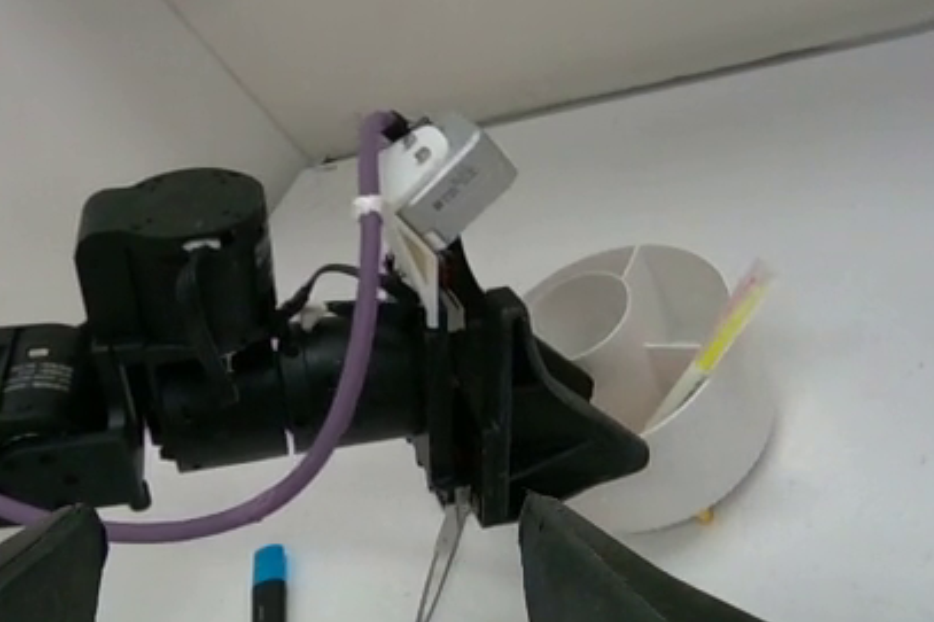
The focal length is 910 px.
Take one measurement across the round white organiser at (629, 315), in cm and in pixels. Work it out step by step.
Real span ≈ 15.3 cm
Edges: (627, 249), (686, 518)
Span in the image = sqrt((686 - 627)^2 + (518 - 249)^2) = 275 px
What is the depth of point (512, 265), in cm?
72.5
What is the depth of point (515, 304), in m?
0.335
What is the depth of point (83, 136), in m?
0.948
